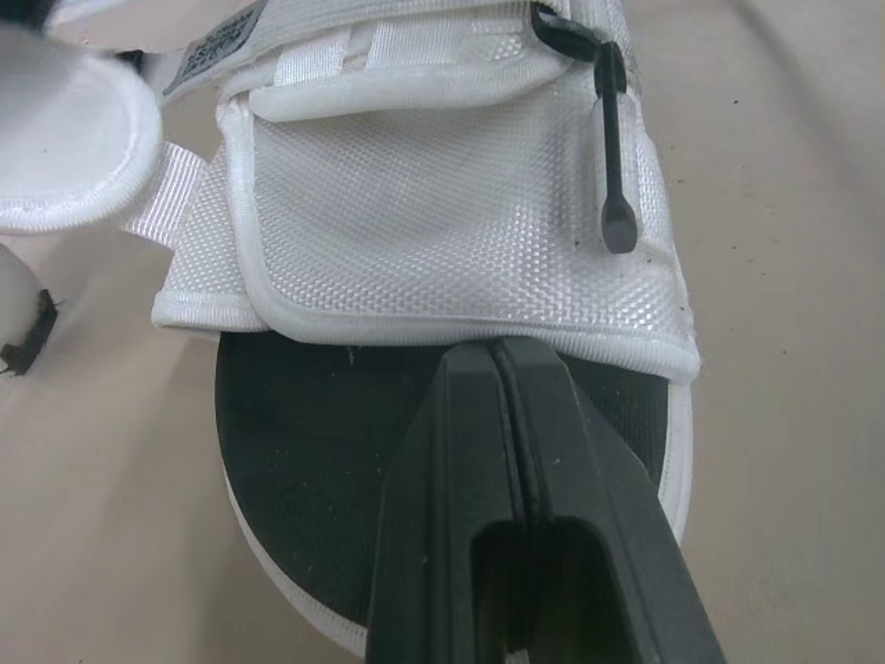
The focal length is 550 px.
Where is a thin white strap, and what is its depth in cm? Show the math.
Location: (163, 204)
Endpoints: (146, 238), (185, 149)
Apparent span = √((185 − 146)² + (238 − 149)²) = 97 px
Real span ≈ 2.0 cm
Depth = focal length × real span ÷ apparent span = 550 × 2.0 ÷ 97 = 11.3 cm
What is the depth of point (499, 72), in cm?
9.5
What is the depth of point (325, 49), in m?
0.110
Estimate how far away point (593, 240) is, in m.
0.095
